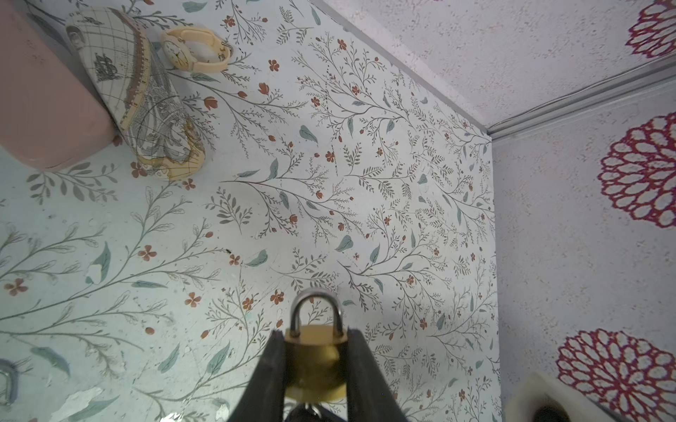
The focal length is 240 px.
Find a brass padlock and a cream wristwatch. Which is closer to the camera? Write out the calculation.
Brass padlock: at (315, 343), depth ≈ 8.2 cm
Cream wristwatch: at (174, 38), depth ≈ 24.2 cm
Comparison: 8.2 < 24.2
Closer to the camera: brass padlock
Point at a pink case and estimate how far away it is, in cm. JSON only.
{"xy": [57, 126], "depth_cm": 19.0}
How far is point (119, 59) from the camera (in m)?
0.211
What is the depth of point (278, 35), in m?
0.344
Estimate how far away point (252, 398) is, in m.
0.061
